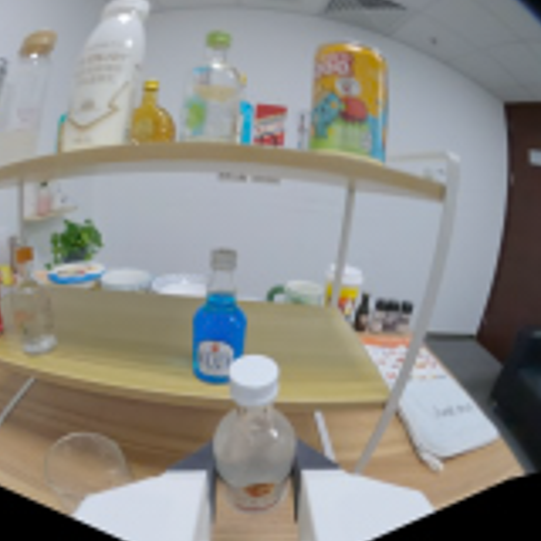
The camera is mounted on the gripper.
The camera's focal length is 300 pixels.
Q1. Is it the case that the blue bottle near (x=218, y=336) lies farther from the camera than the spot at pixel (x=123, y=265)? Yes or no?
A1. No

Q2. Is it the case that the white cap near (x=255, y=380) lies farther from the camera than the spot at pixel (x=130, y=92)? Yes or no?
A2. No

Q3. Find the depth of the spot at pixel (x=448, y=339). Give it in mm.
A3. 2370 mm

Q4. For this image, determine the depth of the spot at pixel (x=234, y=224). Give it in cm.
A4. 199.5 cm

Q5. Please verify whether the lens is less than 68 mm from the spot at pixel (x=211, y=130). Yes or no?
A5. No

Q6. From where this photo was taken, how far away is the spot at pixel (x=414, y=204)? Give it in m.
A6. 2.055 m

